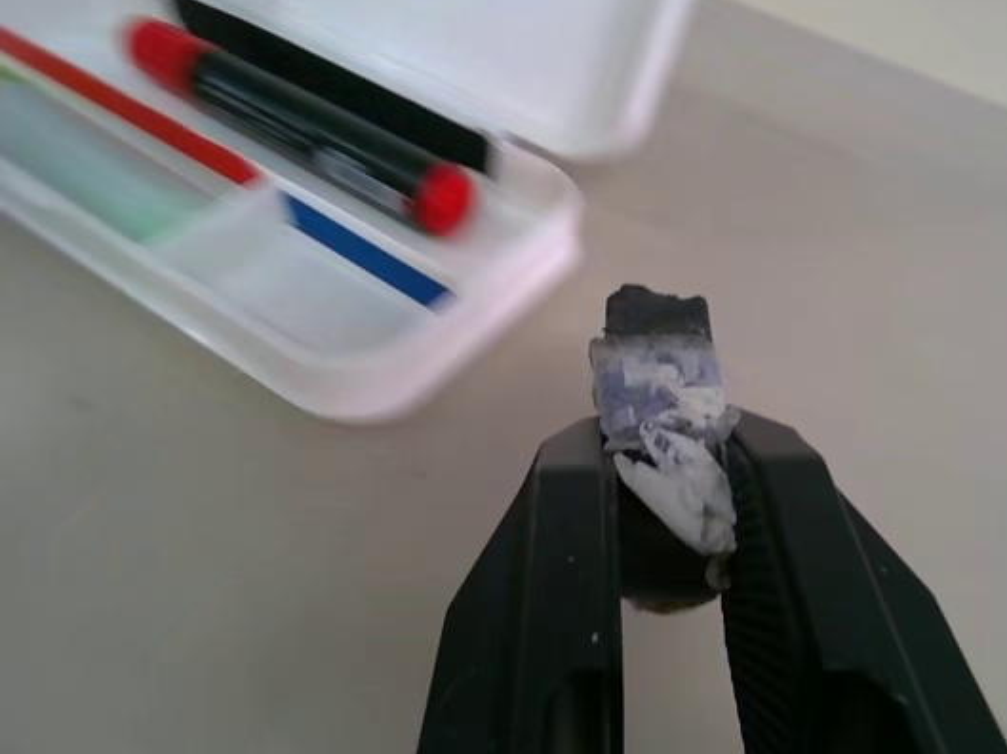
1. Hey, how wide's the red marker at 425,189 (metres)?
0.018
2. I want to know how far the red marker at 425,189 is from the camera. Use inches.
7.4
